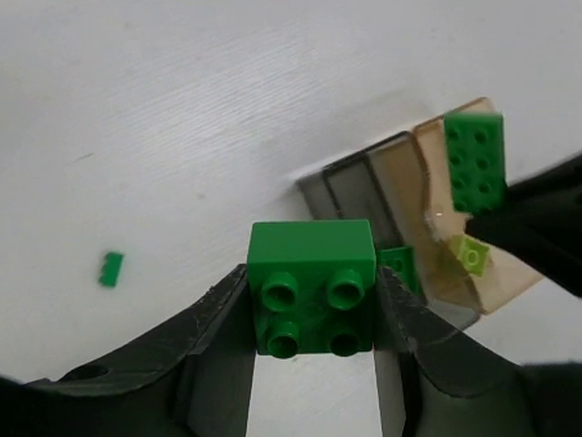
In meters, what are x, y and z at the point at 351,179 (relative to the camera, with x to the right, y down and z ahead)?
(0.051, -0.033, 0.424)

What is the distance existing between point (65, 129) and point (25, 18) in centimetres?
7.7

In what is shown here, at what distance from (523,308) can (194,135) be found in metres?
0.351

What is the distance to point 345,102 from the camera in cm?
42.5

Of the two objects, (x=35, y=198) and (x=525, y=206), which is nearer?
(x=525, y=206)

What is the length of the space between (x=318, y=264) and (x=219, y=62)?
30.2 cm

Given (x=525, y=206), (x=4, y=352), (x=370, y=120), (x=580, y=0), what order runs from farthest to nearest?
(x=580, y=0) > (x=370, y=120) > (x=4, y=352) > (x=525, y=206)

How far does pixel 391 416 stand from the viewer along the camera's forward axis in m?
0.092

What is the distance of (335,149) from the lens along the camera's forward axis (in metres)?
0.421

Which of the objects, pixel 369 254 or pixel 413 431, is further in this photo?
pixel 369 254

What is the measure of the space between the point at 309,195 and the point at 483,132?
0.566 feet

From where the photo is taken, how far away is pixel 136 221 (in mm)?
369

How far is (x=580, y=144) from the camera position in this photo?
513mm

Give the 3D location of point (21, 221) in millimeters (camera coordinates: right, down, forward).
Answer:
(-177, 2, 346)

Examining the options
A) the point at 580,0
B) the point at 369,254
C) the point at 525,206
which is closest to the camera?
the point at 369,254

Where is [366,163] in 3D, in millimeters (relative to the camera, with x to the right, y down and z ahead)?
(65, -47, 429)

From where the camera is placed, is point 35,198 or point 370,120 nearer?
point 35,198

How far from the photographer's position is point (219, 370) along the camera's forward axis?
97mm

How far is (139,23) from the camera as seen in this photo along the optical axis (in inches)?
14.69

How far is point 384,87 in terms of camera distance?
43.8 cm

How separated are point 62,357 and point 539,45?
0.512m

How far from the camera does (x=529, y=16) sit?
1.623 ft

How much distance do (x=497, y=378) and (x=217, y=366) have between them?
0.170ft
